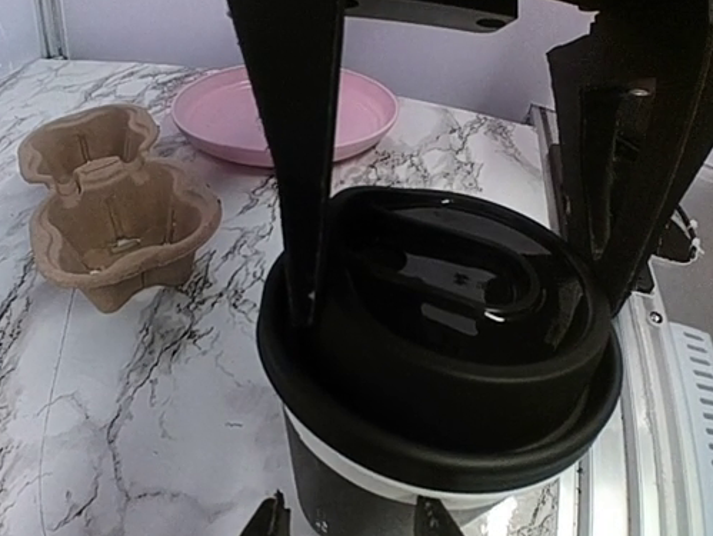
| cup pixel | (442, 330) |
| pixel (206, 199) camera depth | 25.2 centimeters |
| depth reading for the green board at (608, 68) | not in view |
